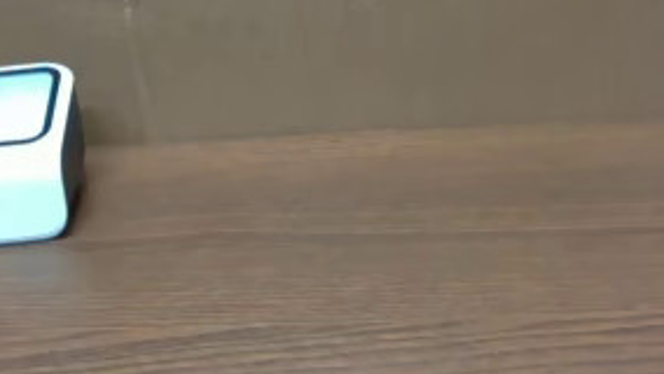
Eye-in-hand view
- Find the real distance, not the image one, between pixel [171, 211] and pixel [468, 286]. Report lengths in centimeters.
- 21.5 cm
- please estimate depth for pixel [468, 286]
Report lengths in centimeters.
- 43.5 cm
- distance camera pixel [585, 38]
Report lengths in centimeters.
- 60.7 cm
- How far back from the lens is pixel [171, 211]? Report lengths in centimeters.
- 52.9 cm
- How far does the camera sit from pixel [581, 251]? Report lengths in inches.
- 18.1 in
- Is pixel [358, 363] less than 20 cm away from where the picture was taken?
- no
